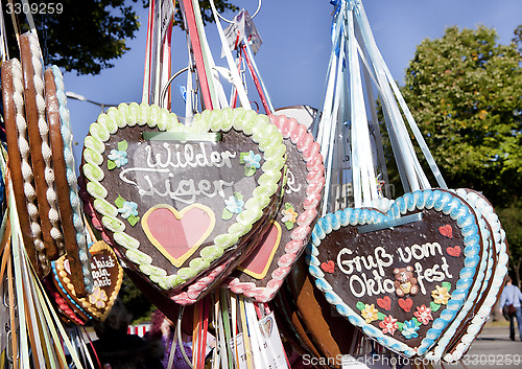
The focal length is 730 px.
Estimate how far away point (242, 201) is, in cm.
78.0
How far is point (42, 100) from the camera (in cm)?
67.1
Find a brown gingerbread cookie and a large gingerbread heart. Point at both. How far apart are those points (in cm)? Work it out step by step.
Brown gingerbread cookie: at (62, 183), depth ≈ 67.3 cm
Large gingerbread heart: at (182, 187), depth ≈ 77.1 cm
Difference across the image ≈ 9.9 cm
Depth difference = 77.1 − 67.3 = 9.8 cm
Distance = √(difference across the image² + depth difference²) = √(9.9² + 9.8²) = 13.9 cm
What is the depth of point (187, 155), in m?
0.778
